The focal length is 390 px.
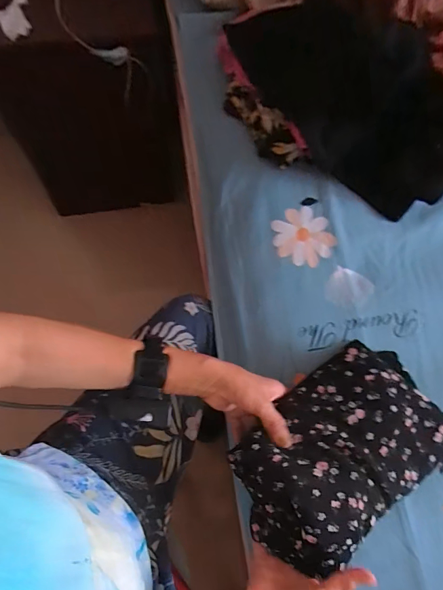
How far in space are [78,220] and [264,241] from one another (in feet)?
3.247

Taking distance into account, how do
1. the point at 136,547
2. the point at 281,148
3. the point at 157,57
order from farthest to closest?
1. the point at 157,57
2. the point at 281,148
3. the point at 136,547

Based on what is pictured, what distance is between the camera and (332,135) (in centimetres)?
69.0

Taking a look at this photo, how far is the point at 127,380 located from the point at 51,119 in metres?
1.034

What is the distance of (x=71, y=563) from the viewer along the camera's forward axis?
28.4 centimetres

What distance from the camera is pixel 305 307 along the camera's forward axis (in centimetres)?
59.6

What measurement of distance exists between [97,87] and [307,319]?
0.836 metres

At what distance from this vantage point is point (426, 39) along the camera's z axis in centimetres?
73.0

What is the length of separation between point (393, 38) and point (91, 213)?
0.998m

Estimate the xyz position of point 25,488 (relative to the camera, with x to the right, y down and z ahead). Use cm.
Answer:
(-16.0, 16.0, 29.2)

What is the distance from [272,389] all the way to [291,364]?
0.095m

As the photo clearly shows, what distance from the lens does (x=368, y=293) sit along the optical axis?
60.4cm

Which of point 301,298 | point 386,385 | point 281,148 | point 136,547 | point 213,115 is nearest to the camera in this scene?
point 136,547

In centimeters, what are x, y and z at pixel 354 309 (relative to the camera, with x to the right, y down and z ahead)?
(19.9, 3.3, 59.1)

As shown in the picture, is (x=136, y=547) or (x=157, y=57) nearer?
(x=136, y=547)

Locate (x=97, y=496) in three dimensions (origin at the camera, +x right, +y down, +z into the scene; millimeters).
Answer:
(-143, 234, 408)

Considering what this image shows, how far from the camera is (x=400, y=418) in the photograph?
45.9 centimetres

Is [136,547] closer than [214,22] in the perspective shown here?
Yes

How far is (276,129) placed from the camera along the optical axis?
681 millimetres

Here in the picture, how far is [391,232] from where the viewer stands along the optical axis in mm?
651

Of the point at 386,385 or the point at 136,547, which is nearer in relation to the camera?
the point at 136,547

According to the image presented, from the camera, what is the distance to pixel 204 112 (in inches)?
29.53

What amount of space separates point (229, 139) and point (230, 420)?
459mm
